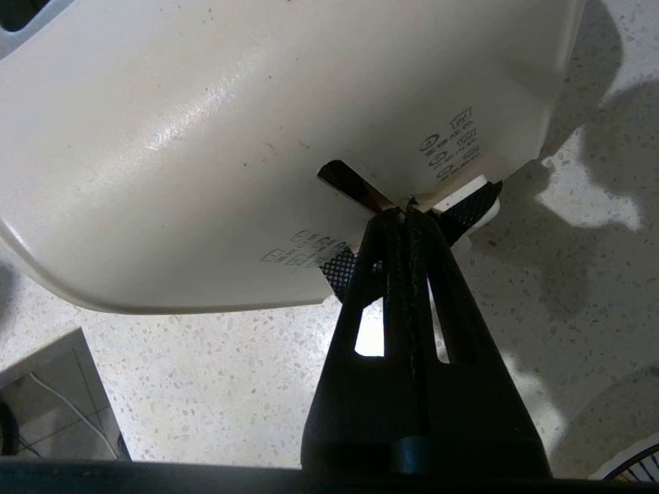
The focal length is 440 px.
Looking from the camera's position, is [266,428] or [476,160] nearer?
[476,160]

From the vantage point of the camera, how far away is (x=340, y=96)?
0.240 feet

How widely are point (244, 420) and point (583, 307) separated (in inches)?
6.96

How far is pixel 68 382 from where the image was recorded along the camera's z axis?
48.43 inches

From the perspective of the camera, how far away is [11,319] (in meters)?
0.29

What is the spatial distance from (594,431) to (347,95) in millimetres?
198

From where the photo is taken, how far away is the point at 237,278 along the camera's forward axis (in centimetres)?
10.8

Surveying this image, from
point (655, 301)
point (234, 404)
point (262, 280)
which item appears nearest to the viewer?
point (262, 280)

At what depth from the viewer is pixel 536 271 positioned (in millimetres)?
205

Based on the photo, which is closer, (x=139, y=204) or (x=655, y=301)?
(x=139, y=204)

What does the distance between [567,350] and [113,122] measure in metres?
0.20

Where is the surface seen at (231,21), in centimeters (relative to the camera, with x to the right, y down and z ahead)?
(-1.5, -3.6, 7.1)

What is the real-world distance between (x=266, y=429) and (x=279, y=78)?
0.20 meters

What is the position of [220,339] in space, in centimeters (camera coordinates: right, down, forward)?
(-5.7, 4.9, 23.6)

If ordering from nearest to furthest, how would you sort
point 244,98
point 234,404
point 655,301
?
1. point 244,98
2. point 655,301
3. point 234,404

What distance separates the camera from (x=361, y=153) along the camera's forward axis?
3.40 inches

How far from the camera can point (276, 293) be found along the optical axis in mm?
133

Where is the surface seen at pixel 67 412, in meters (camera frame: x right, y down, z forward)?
(-0.698, 0.441, 1.216)

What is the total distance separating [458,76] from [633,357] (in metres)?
0.18

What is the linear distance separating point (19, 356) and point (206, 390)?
0.14 metres

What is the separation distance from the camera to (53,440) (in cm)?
121.6

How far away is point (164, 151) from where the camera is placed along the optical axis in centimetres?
7.7

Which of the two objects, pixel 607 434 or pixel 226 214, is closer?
pixel 226 214
